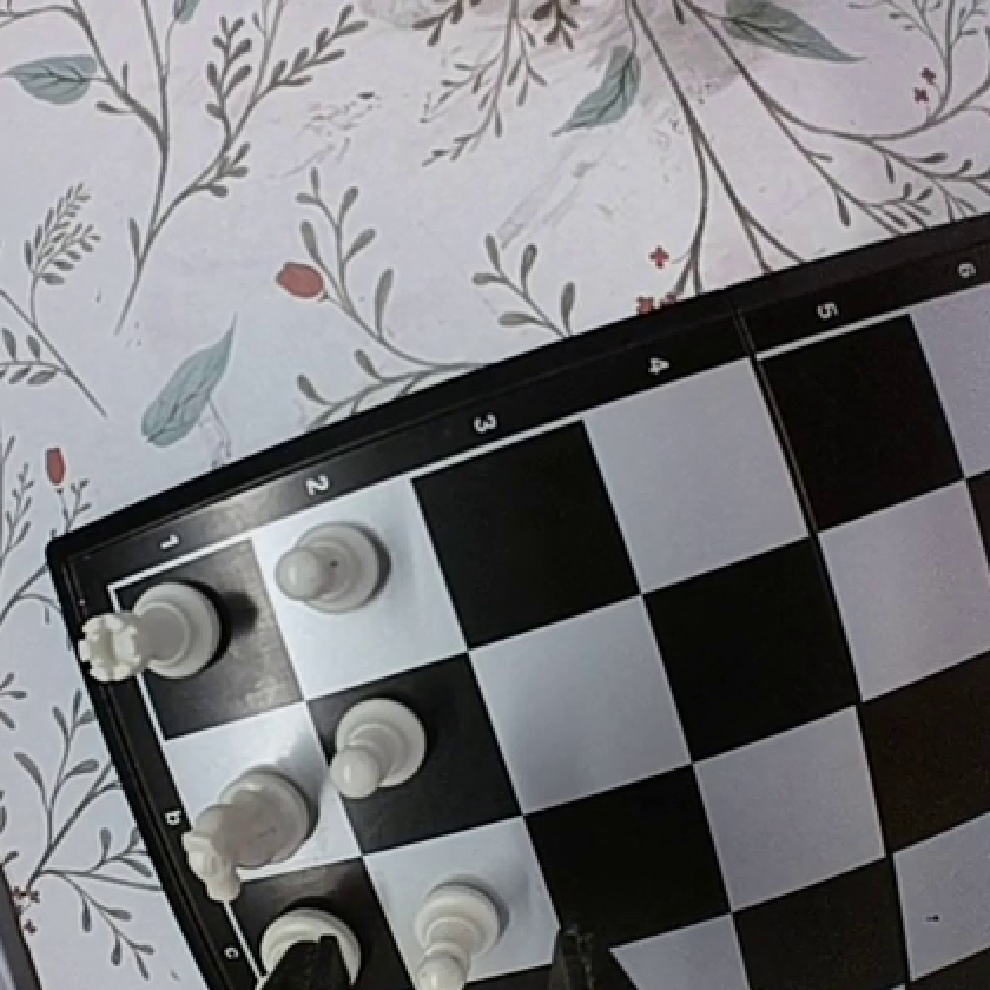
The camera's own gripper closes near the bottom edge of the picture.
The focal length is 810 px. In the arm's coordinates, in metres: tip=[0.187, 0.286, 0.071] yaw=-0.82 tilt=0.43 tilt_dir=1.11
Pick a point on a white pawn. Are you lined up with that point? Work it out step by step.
White pawn: pixel (378, 736)
Where the gripper would land: (482, 837)
Error right in the picture ~ -0.016 m
Error up in the picture ~ 0.021 m
Picture right, in the arm's axes = (cos(yaw), sin(yaw)) = (cos(-0.82), sin(-0.82)) = (0.682, -0.731)
Picture up, in the arm's axes = (-sin(yaw), cos(yaw)) = (0.731, 0.682)
Move = error right * picture right + error up * picture up = -0.016 * (0.682, -0.731) + 0.021 * (0.731, 0.682) = (0.004, 0.026) m
Target = tip + move = (0.187, 0.286) + (0.004, 0.026) = (0.191, 0.312) m
Distance to move = sqrt(0.004**2 + 0.026**2) = 0.026 m
Lined up (within 0.02 m)? 0.026 >= 0.02, so no
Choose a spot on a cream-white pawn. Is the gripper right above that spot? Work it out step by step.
Cream-white pawn: pixel (458, 925)
Where the gripper would land: (482, 837)
Error right in the picture ~ -0.004 m
Error up in the picture ~ -0.015 m
Picture right, in the arm's axes = (cos(yaw), sin(yaw)) = (cos(-0.82), sin(-0.82)) = (0.682, -0.731)
Picture up, in the arm's axes = (-sin(yaw), cos(yaw)) = (0.731, 0.682)
Move = error right * picture right + error up * picture up = -0.004 * (0.682, -0.731) + (-0.015) * (0.731, 0.682) = (-0.014, -0.007) m
Target = tip + move = (0.187, 0.286) + (-0.014, -0.007) = (0.173, 0.279) m
Distance to move = sqrt((-0.014)**2 + (-0.007)**2) = 0.016 m
Lined up (within 0.02 m)? 0.016 < 0.02, so yes
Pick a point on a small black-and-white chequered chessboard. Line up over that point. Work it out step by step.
Small black-and-white chequered chessboard: pixel (783, 576)
Where the gripper would land: (482, 837)
Error right in the picture ~ 0.053 m
Error up in the picture ~ 0.046 m
Picture right, in the arm's axes = (cos(yaw), sin(yaw)) = (cos(-0.82), sin(-0.82)) = (0.682, -0.731)
Picture up, in the arm's axes = (-sin(yaw), cos(yaw)) = (0.731, 0.682)
Move = error right * picture right + error up * picture up = 0.053 * (0.682, -0.731) + 0.046 * (0.731, 0.682) = (0.070, -0.007) m
Target = tip + move = (0.187, 0.286) + (0.070, -0.007) = (0.257, 0.279) m
Distance to move = sqrt(0.070**2 + (-0.007)**2) = 0.070 m
Lined up before the move (within 0.02 m)? 0.070 >= 0.02, so no
